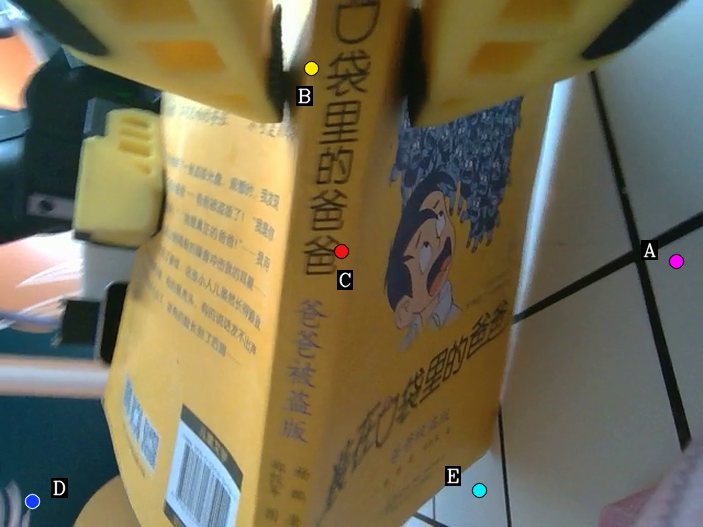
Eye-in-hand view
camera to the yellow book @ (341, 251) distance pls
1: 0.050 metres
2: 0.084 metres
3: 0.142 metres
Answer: 2
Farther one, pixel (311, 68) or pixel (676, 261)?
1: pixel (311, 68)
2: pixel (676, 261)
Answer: 2
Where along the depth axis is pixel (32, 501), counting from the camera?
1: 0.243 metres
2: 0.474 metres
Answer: 2
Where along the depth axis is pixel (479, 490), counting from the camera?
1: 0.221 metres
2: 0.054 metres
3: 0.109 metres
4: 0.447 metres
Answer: 1
